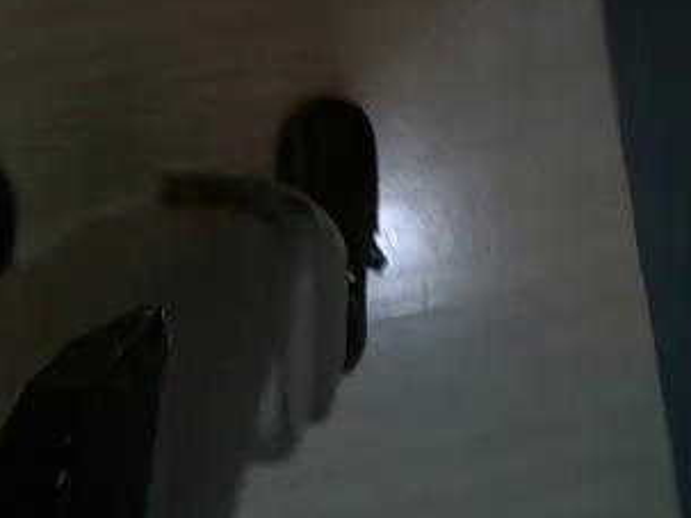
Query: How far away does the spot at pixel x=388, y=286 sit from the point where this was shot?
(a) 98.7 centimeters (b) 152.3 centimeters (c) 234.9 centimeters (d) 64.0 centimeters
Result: d
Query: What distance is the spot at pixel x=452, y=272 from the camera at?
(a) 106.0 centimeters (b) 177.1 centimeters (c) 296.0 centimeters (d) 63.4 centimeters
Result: d
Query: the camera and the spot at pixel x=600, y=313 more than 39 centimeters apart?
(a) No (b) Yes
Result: b
